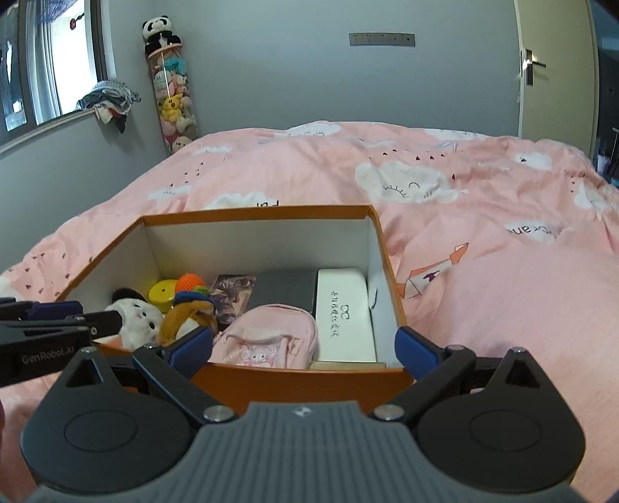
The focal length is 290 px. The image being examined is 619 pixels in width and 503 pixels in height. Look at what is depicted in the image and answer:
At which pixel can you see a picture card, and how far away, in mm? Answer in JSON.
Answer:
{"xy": [231, 290], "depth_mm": 344}

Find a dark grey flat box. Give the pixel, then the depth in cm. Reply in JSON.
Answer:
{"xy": [284, 288], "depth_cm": 33.1}

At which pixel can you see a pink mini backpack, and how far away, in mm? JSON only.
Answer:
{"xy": [270, 337], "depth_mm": 231}

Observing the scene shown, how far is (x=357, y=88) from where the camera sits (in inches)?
65.05

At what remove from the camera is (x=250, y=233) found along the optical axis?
1.109 ft

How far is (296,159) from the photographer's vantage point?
1.718ft

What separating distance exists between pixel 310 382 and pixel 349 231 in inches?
8.71

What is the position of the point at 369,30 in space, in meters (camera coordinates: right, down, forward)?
(0.414, -1.512, 1.417)

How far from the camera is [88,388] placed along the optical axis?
53 mm

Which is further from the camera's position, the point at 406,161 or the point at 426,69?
the point at 426,69

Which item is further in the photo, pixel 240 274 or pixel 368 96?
pixel 368 96

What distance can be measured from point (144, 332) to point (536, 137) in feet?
7.55

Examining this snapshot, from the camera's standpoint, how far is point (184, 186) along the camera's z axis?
738 millimetres

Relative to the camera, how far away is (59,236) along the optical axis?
50.4cm

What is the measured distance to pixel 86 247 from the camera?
0.49 m

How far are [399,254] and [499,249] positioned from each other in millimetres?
143

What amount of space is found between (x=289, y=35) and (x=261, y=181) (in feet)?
5.67

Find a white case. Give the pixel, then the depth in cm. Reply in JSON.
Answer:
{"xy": [344, 310], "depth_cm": 30.0}

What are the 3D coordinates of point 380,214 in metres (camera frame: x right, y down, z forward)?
(0.111, -0.070, 0.421)

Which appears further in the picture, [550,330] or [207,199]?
[207,199]

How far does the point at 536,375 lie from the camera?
0.06m
